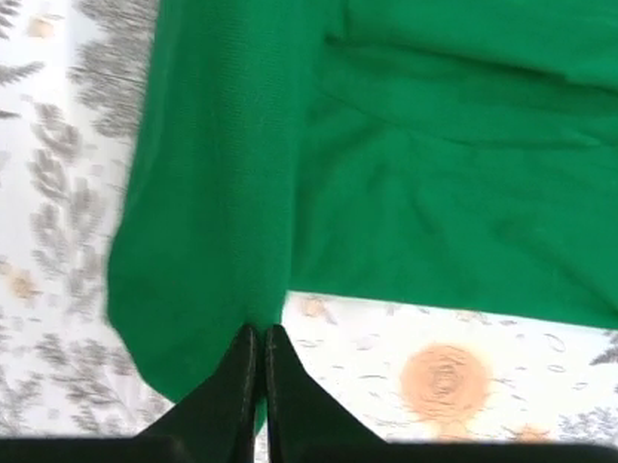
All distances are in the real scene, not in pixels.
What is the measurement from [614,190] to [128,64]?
23.4cm

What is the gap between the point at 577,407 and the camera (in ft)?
0.97

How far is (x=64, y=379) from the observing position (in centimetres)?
29.1

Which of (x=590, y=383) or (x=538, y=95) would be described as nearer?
(x=538, y=95)

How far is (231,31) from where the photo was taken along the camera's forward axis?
0.510 feet

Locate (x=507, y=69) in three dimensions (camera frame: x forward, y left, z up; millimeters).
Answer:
(268, -87, 72)

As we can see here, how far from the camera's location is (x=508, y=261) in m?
0.28

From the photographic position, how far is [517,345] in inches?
11.48

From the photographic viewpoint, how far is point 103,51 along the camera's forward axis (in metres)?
0.28

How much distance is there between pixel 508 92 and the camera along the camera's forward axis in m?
0.27

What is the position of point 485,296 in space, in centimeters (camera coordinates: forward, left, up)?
(28.4, -8.4, -3.1)

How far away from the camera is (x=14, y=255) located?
28.5 centimetres

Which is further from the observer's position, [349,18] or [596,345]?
[596,345]

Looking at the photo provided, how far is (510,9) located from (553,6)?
1.9cm

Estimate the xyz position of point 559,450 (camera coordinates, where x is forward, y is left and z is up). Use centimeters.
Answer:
(3.4, -1.4, -1.3)

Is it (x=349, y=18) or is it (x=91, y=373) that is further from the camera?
(x=91, y=373)

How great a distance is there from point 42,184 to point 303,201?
13.0cm

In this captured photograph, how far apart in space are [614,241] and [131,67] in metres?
0.24

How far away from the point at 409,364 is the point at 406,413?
2.6 cm

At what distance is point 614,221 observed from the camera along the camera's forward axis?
27.8 centimetres

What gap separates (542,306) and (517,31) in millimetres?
126
